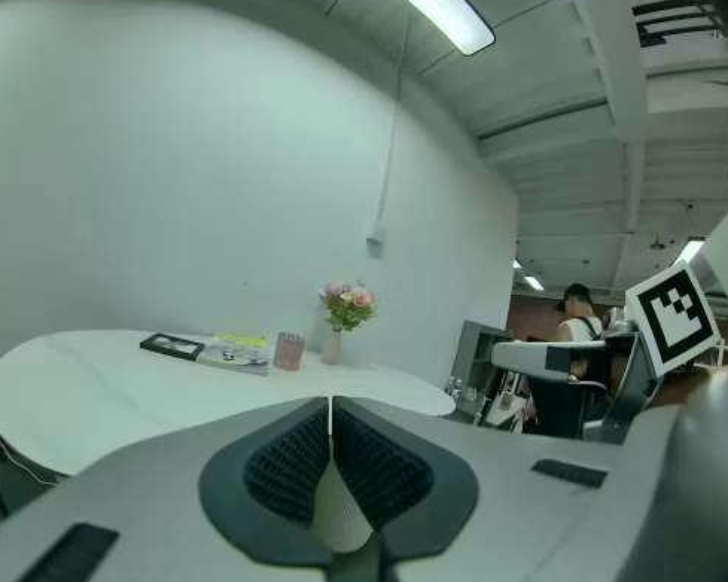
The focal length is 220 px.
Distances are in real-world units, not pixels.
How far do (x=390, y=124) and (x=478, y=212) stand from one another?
1.04 meters

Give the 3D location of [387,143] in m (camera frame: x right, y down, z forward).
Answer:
(0.150, -0.817, 1.127)

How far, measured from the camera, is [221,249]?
0.71 m

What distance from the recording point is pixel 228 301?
0.74 m

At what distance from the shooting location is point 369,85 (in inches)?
40.64

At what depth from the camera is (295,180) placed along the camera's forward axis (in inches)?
33.40

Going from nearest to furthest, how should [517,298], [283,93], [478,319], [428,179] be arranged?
[283,93], [428,179], [478,319], [517,298]

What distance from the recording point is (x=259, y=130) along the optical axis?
0.73m

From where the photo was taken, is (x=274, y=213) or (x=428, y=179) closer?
(x=274, y=213)

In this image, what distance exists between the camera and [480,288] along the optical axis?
1817mm

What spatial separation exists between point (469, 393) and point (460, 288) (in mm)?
837

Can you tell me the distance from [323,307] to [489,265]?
1.61 m

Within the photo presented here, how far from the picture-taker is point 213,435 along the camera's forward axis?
0.06 meters

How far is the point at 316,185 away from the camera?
90.4 centimetres

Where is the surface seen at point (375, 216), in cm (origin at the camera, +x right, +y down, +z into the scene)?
(6.5, -37.5, 110.6)

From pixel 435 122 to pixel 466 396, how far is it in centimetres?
204.7

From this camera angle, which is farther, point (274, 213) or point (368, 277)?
point (368, 277)

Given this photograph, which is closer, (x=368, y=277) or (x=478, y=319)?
(x=368, y=277)

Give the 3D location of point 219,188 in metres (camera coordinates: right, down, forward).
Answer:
(-0.518, -0.382, 0.676)

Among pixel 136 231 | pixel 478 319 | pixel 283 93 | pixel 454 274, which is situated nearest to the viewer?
pixel 136 231

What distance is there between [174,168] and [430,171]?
1.39 meters

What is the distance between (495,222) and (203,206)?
7.356 feet

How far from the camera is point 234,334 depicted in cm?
75.6
